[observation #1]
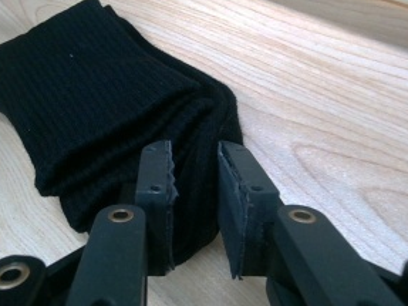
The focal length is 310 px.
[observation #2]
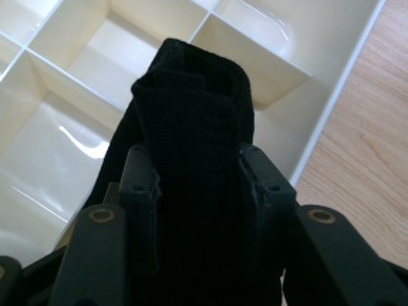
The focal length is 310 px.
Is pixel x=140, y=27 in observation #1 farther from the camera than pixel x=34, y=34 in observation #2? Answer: yes
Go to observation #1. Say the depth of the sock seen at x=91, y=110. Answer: 4.6 in
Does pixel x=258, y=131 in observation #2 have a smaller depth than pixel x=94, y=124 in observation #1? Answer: no
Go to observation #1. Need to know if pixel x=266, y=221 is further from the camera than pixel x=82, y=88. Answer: no
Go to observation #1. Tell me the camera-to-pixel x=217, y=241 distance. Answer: 4.3 in
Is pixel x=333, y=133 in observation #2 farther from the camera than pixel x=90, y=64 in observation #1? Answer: yes
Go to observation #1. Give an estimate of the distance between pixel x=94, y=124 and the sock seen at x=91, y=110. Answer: 0.4 in
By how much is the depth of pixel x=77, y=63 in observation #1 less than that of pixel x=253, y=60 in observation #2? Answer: 0.9 in
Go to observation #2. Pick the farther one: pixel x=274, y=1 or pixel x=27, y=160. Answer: pixel x=274, y=1
